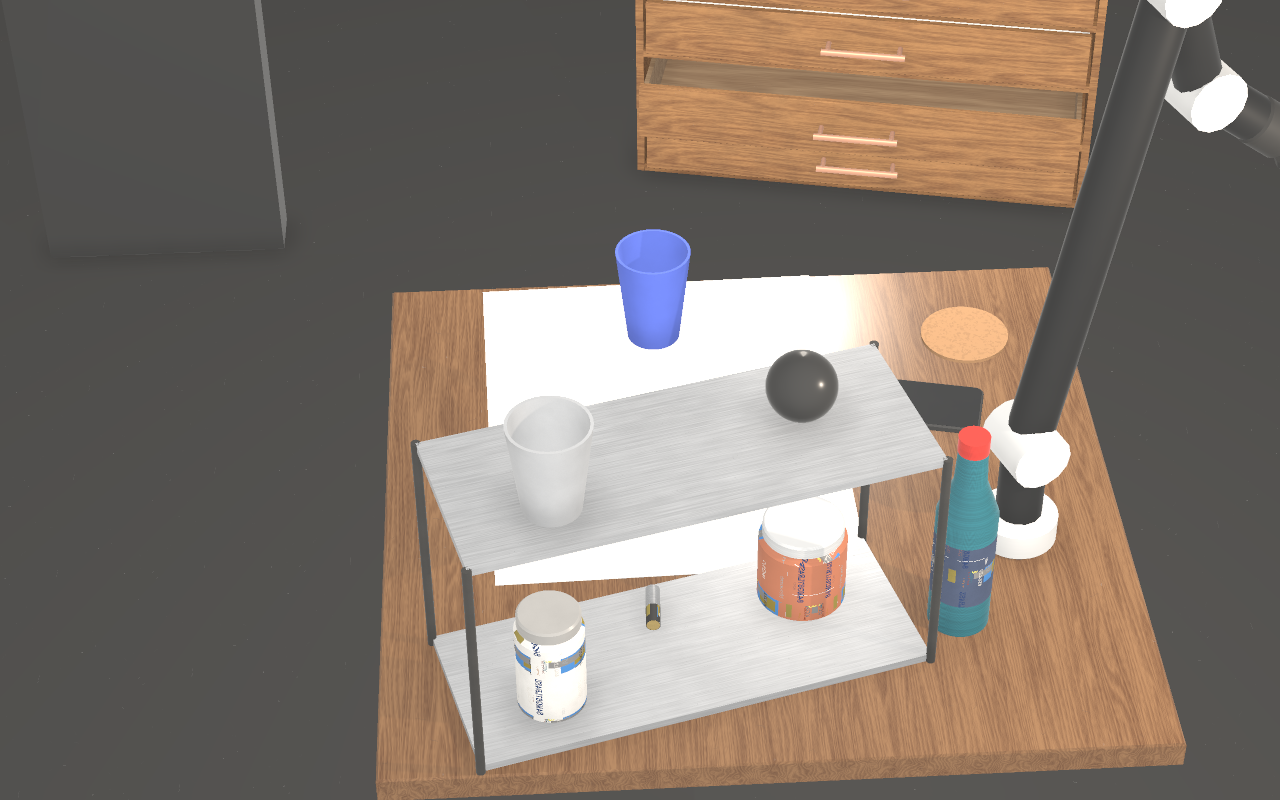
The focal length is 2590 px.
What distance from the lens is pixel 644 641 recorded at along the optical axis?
98.34 inches

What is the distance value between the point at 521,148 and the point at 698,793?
1533 millimetres

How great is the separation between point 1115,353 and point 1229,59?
0.92m

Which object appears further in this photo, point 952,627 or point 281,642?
point 281,642

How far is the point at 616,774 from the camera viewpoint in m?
2.39

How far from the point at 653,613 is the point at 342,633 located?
48.31 inches

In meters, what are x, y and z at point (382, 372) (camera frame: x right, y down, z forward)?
(-0.407, -0.043, 4.095)

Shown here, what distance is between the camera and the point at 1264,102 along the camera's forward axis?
2424 mm

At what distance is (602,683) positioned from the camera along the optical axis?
2455 millimetres

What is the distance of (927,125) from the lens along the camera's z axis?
4.26m

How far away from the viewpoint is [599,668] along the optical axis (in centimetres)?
247.1

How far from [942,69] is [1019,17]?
161 mm

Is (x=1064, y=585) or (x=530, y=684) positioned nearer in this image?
(x=530, y=684)

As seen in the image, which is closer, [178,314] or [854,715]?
[854,715]

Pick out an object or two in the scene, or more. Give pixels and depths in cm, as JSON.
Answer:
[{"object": "coaster", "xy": [964, 334], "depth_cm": 286.6}, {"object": "bottle", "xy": [968, 539], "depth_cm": 242.8}]

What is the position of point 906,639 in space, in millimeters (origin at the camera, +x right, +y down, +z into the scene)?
(257, 231, 2497)

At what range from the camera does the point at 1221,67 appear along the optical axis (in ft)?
7.80

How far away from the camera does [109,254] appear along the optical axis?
4.33 m
